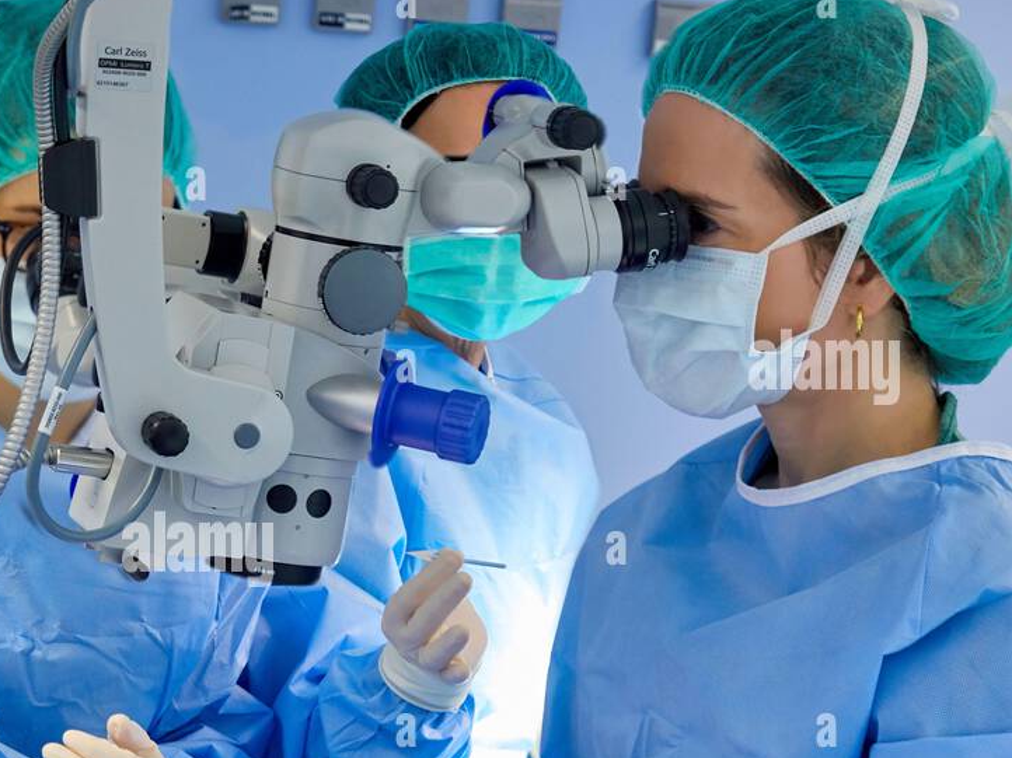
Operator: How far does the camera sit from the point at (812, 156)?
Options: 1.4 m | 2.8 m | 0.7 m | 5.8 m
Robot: 1.4 m
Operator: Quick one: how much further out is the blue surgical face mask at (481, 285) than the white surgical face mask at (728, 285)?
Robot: 0.4 m
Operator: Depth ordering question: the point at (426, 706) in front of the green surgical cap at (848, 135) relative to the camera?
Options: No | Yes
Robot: No
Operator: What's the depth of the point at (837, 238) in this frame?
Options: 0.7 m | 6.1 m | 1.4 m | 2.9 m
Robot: 1.4 m
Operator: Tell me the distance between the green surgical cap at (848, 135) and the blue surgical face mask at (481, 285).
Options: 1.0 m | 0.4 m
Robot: 0.4 m
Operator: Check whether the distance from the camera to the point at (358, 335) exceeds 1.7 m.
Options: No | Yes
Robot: No
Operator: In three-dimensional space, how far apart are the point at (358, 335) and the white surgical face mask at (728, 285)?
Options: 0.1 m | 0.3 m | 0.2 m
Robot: 0.3 m
